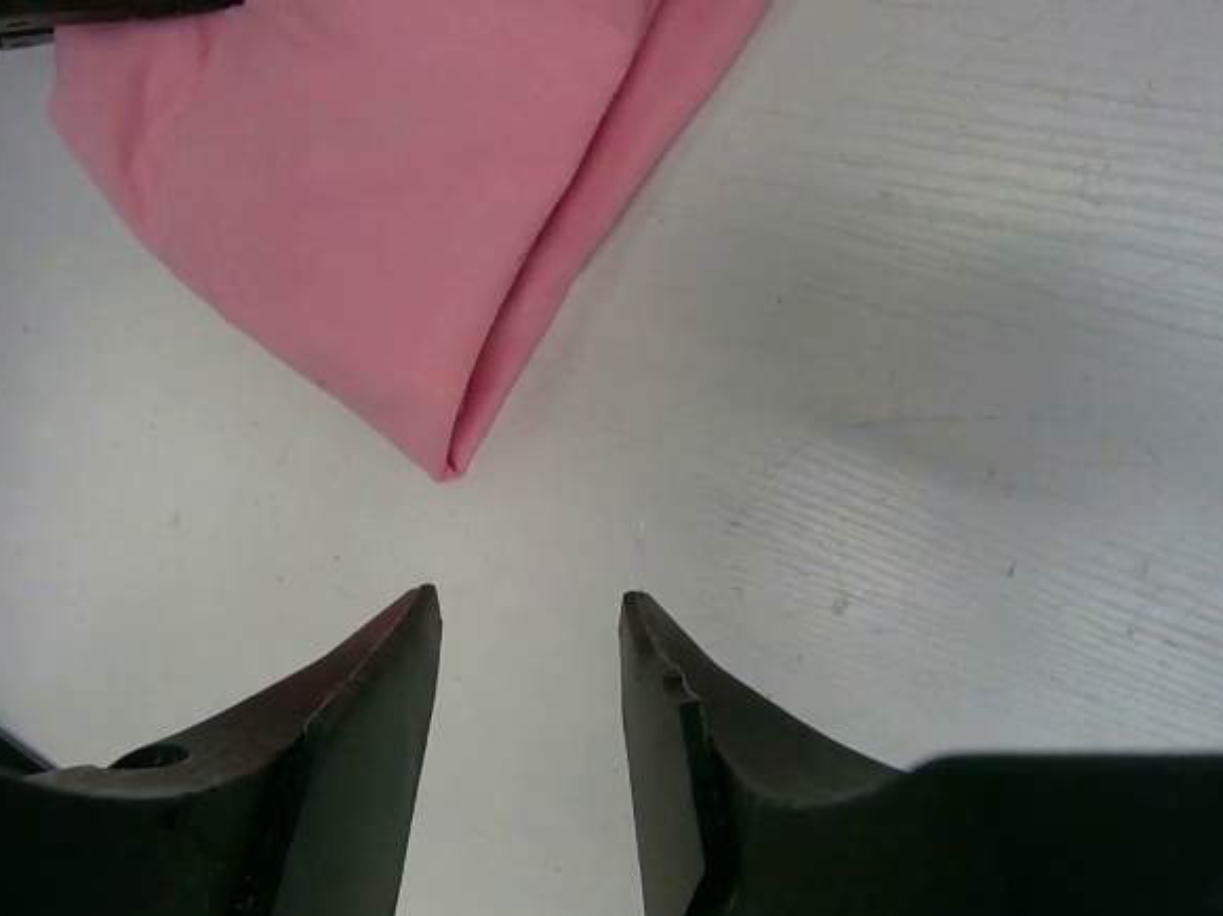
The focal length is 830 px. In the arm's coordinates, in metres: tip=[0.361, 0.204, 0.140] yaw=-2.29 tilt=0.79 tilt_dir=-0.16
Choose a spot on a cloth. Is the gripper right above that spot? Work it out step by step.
Cloth: pixel (386, 184)
Going straight down, the gripper lands at: (730, 490)
Gap right in the picture ≈ -0.114 m
Gap up in the picture ≈ 0.093 m
Picture right, in the arm's axes = (cos(yaw), sin(yaw)) = (cos(-2.29), sin(-2.29)) = (-0.659, -0.752)
Picture up, in the arm's axes = (-sin(yaw), cos(yaw)) = (0.752, -0.659)
Move = gap right * picture right + gap up * picture up = -0.114 * (-0.659, -0.752) + 0.093 * (0.752, -0.659) = (0.145, 0.024) m
Target = tip + move = (0.361, 0.204) + (0.145, 0.024) = (0.506, 0.228) m
Distance to move = sqrt(0.145^2 + 0.024^2) = 0.147 m
Lined up (within 0.02 m)? 0.147 >= 0.02, so no
